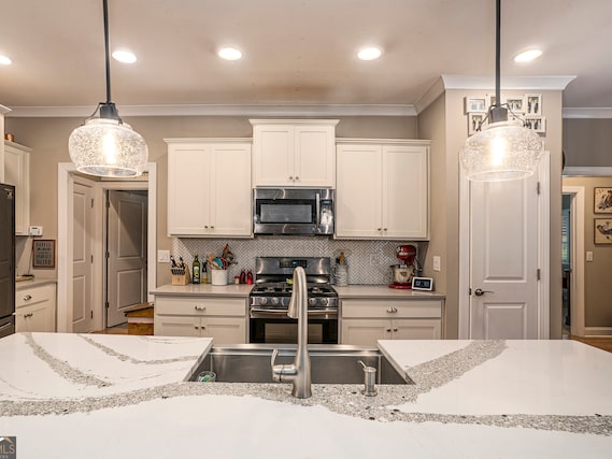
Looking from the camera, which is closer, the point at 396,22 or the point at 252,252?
the point at 396,22

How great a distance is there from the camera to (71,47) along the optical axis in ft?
7.49

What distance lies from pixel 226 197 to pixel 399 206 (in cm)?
158

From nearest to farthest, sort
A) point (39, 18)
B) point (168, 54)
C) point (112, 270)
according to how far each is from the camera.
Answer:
point (39, 18), point (168, 54), point (112, 270)

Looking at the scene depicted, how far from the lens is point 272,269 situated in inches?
137

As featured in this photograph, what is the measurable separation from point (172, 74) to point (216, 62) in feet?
1.42

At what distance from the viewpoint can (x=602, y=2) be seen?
193 cm

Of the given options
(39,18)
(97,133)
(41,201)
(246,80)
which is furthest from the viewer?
(41,201)

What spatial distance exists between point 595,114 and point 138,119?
178 inches

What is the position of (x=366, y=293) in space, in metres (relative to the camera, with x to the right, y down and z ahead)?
(0.50, 0.54, 2.95)

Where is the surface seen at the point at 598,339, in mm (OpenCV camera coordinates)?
(3821, 1436, 4728)

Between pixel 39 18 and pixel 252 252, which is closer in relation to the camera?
pixel 39 18

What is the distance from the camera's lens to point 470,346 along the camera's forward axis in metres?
1.56

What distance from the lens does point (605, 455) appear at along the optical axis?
2.65 ft

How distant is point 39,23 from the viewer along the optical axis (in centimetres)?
201

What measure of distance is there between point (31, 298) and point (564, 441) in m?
3.84

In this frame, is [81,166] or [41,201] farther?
[41,201]

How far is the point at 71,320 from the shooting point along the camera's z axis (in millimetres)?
3515

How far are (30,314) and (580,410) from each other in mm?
3878

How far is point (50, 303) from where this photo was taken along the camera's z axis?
3353 mm

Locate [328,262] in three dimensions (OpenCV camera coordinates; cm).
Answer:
(22, 33, 349)

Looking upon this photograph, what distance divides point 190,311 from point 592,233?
515 centimetres

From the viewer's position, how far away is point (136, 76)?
275 centimetres
